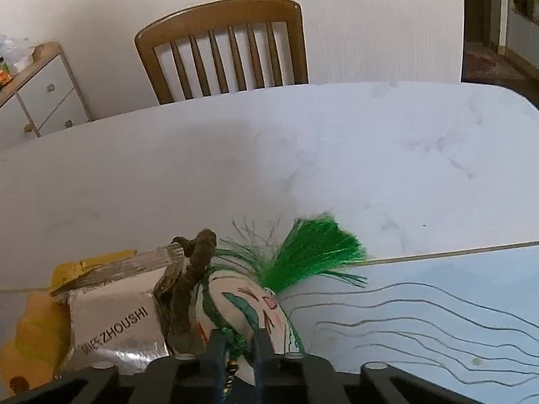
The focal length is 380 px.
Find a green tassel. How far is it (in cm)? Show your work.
Location: (318, 246)
Opposite edges: (227, 259), (363, 247)
Size in pixels = √((363 − 227)² + (259 − 247)²) = 137 px
True size ≈ 9.8 cm
Distance from the camera = focal length × true size / size in pixels = 380 × 9.8 / 137 = 27.2 cm
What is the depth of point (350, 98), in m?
0.396
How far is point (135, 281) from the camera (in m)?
0.222
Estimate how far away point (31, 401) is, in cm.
7.0
